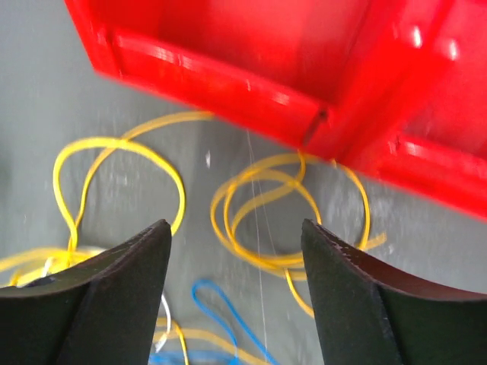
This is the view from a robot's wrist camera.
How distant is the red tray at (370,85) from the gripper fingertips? around 8.8 centimeters
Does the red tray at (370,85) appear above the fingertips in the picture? yes
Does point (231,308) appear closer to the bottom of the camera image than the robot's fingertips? yes
